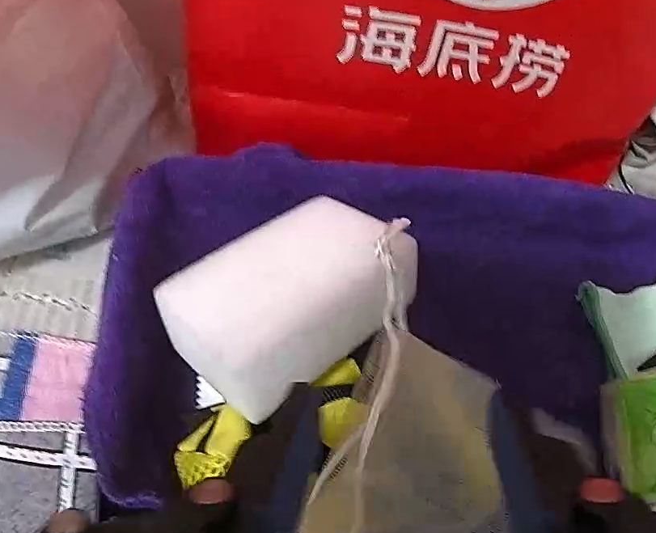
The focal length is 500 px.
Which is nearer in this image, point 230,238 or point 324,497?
point 324,497

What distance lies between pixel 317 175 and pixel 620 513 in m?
0.171

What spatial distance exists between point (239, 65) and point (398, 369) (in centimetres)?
14.0

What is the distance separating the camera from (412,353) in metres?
0.155

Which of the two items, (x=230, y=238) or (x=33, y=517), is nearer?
(x=33, y=517)

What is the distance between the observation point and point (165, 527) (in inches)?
2.81

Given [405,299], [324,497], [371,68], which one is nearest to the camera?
[324,497]

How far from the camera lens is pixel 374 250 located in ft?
0.541

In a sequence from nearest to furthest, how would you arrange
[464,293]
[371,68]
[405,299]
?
[405,299]
[371,68]
[464,293]

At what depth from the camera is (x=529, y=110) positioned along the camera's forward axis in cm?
20.4

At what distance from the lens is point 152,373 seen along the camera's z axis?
164mm

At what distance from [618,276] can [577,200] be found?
1.94 inches

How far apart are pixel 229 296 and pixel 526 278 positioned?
0.480 ft

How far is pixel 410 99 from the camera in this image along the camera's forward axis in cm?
20.5

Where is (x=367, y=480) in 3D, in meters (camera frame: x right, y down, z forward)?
(0.010, 0.063, 0.136)

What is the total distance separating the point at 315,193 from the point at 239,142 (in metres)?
0.052

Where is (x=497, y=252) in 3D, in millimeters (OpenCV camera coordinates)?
(81, -7, 230)

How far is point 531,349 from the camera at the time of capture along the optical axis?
20.7 cm

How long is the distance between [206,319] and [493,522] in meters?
0.114

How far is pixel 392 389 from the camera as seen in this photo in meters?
0.146

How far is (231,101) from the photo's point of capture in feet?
0.701

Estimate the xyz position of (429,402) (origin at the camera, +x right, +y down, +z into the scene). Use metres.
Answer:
(0.031, 0.043, 0.149)

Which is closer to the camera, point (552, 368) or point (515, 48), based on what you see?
point (515, 48)
